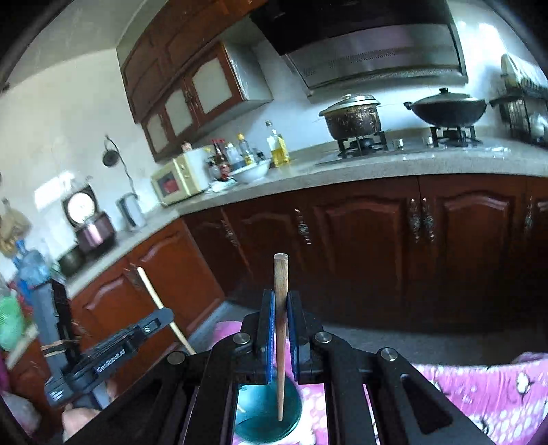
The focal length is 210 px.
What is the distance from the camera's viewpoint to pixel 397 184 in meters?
0.509

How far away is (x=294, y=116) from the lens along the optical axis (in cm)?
105.2

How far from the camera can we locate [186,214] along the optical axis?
1.115 m

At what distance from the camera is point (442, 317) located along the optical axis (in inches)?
24.82

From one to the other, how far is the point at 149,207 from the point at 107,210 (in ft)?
1.171

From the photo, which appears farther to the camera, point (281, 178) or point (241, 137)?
point (241, 137)

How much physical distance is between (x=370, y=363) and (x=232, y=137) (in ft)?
5.005

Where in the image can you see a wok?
(445, 107)

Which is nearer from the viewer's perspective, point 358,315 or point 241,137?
point 358,315

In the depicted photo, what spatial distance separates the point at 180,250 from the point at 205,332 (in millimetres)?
566

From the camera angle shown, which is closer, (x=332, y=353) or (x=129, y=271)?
(x=332, y=353)

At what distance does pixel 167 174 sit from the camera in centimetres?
127.4

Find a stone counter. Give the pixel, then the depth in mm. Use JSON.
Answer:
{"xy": [342, 170], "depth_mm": 561}

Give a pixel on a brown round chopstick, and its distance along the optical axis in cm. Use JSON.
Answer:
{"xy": [281, 277], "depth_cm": 11.8}

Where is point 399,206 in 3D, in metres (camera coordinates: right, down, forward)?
(0.364, -0.108, 0.540)

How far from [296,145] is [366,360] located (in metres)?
1.252

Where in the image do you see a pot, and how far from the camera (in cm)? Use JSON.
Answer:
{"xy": [352, 116], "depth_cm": 59.7}

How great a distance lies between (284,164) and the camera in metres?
1.028

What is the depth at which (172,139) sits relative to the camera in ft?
4.044

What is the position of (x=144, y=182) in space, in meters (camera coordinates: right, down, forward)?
(-1.056, -0.485, 1.398)

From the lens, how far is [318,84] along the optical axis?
2.728 feet
